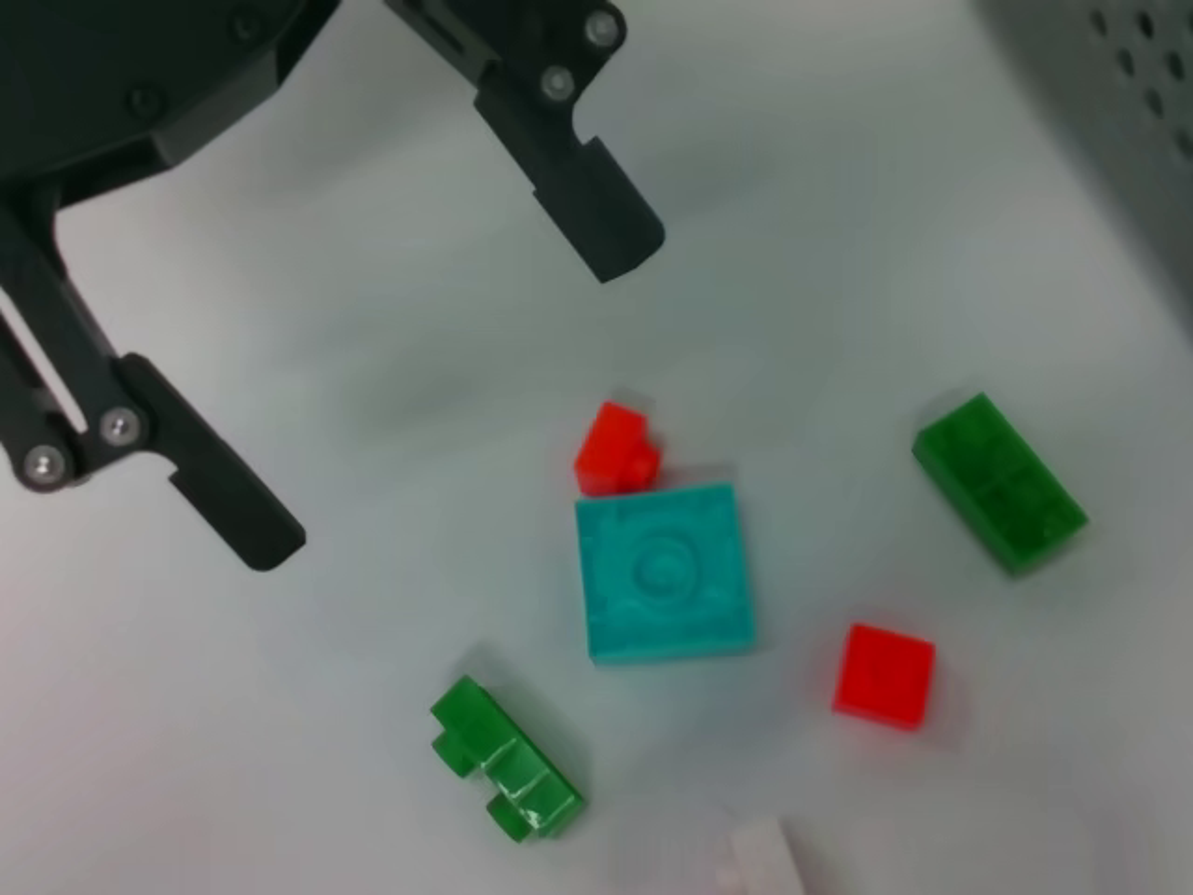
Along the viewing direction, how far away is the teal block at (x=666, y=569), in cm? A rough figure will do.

22 centimeters

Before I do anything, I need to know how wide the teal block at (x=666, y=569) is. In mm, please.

32 millimeters

